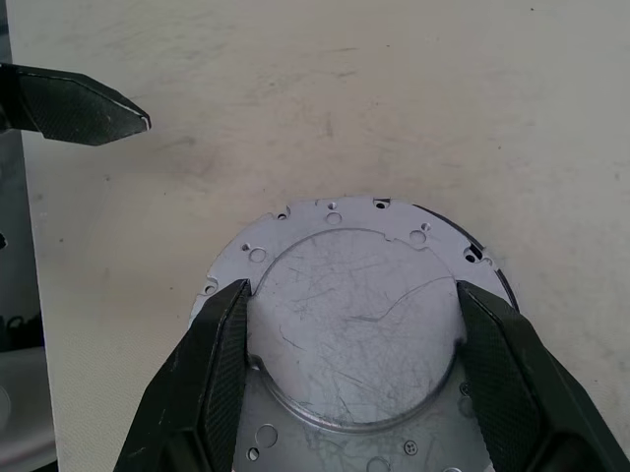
<question>Compared with the surface at [106, 391], is the lid at pixel [354, 329] farther from the camera?
(A) No
(B) Yes</question>
<answer>(A)</answer>
<question>Using depth, how far is the surface at [564, 427] from the lid at pixel [354, 329]? Measure in centimetres. Round it.</question>
<answer>5 centimetres</answer>
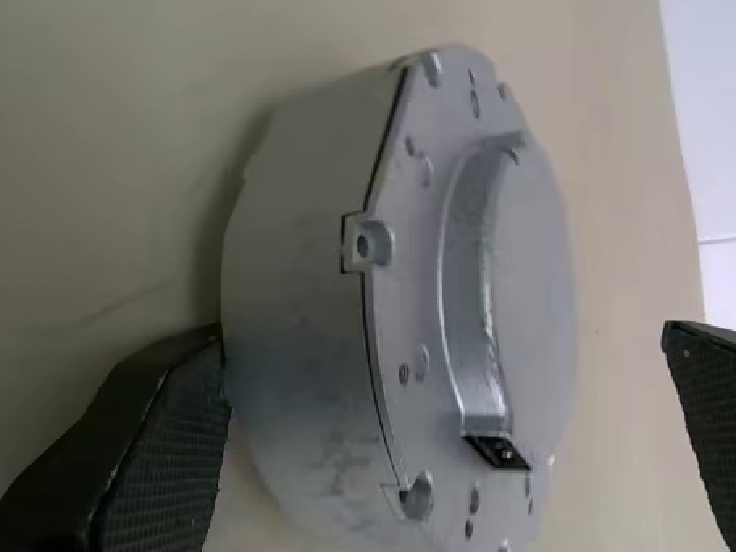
<question>Using depth, how far is the surface at [714, 405] from the motor housing at pixel [336, 367]?
(A) 9 centimetres
(B) 30 centimetres
(C) 5 centimetres
(D) 17 centimetres</question>
<answer>(C)</answer>
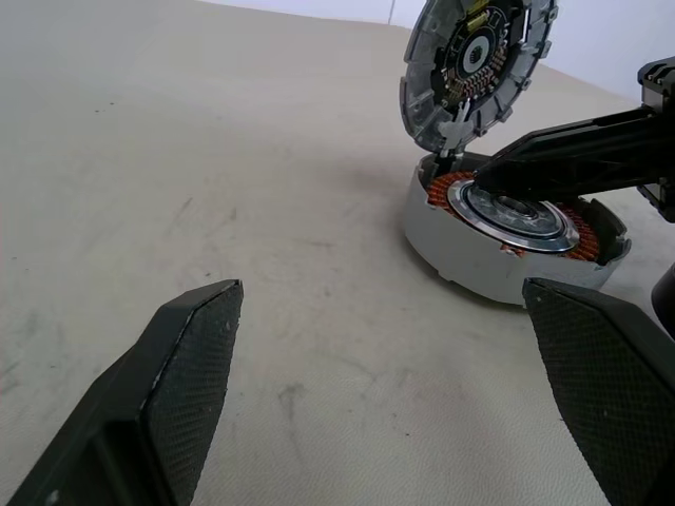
<question>Using depth, how far is the surface at [542, 195] from the housing at pixel [507, 253]?
(A) 5 centimetres
(B) 2 centimetres
(C) 10 centimetres
(D) 1 centimetre</question>
<answer>(A)</answer>
